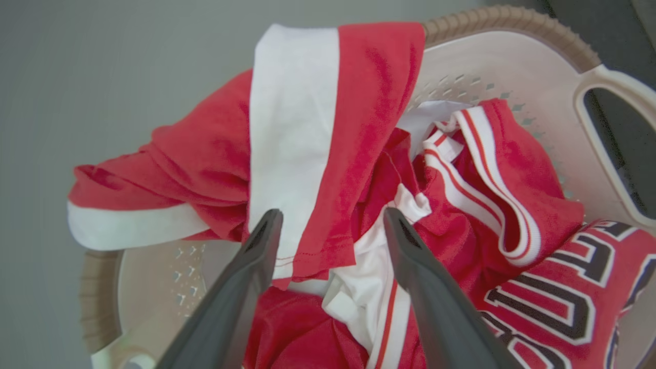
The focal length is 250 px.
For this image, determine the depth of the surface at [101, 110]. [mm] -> 247
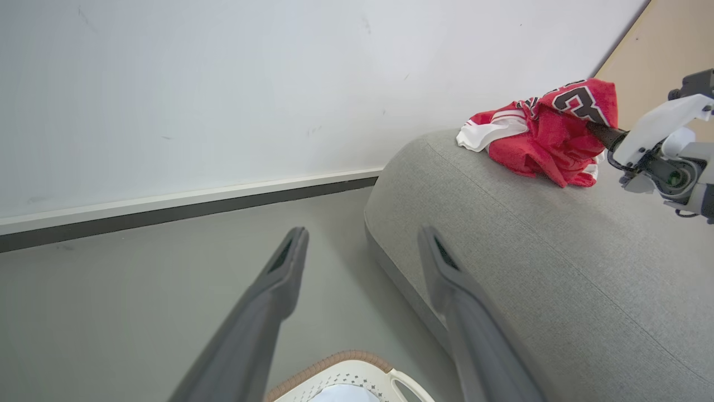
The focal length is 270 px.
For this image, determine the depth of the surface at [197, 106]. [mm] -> 459
